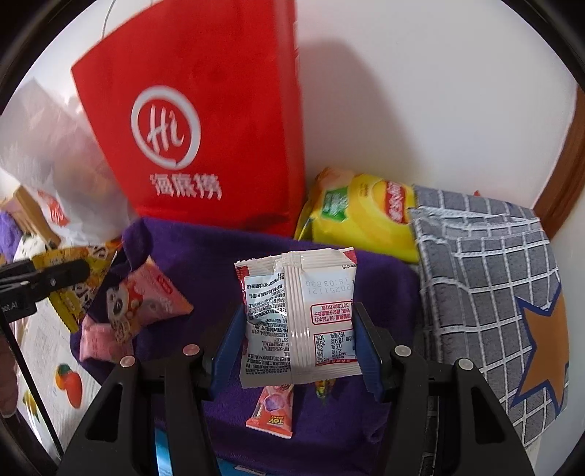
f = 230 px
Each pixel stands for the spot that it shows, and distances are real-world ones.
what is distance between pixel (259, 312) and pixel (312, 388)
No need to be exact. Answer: Around 0.11 metres, point to point.
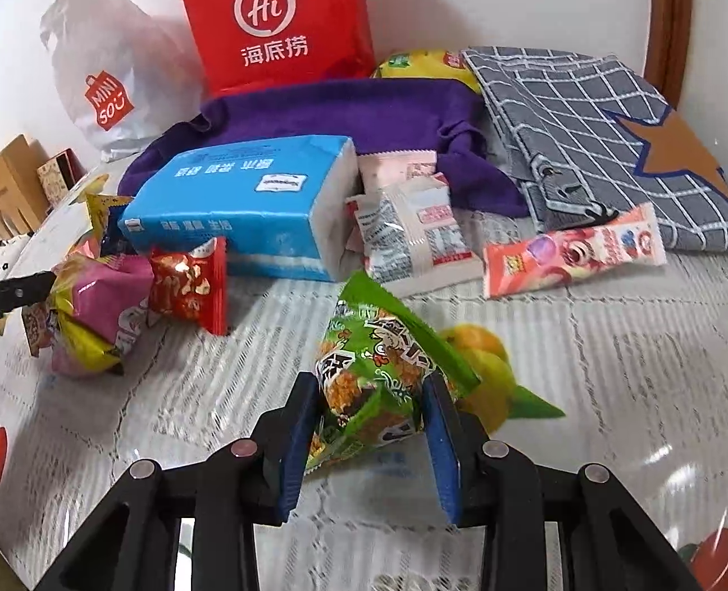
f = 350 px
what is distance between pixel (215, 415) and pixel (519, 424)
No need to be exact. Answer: Around 0.14 metres, point to point.
